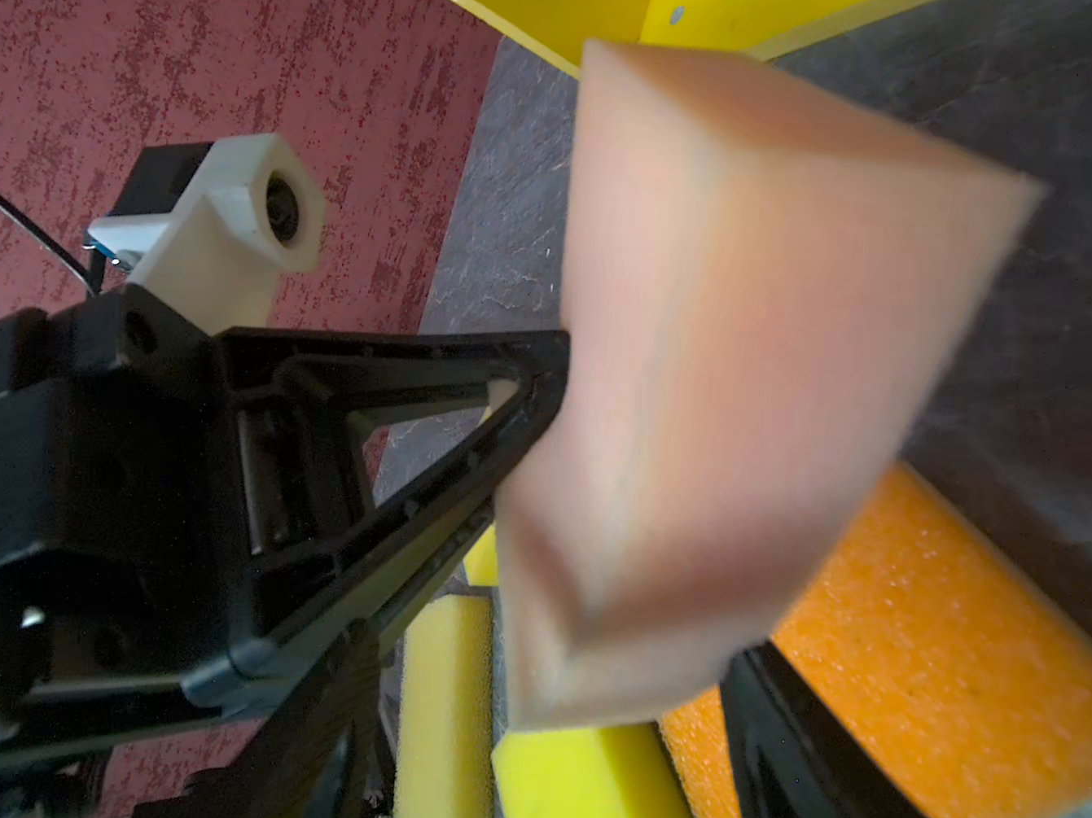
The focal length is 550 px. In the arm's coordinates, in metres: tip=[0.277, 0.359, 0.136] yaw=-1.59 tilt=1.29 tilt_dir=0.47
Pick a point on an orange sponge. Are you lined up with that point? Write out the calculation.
Orange sponge: at (987, 705)
Where the gripper would land if lowered straight down: (538, 650)
Error right in the picture ~ 0.024 m
Error up in the picture ~ -0.009 m
Picture right, in the arm's axes = (cos(yaw), sin(yaw)) = (cos(-1.59), sin(-1.59)) = (-0.019, -1.000)
Picture up, in the arm's axes = (-sin(yaw), cos(yaw)) = (1.000, -0.019)
Move = error right * picture right + error up * picture up = 0.024 * (-0.019, -1.000) + (-0.009) * (1.000, -0.019) = (-0.009, -0.024) m
Goal = tip + move = (0.277, 0.359) + (-0.009, -0.024) = (0.268, 0.335) m
Length of the move = sqrt((-0.009)**2 + (-0.024)**2) = 0.026 m
Lined up (within 0.02 m)? 0.026 >= 0.02, so no
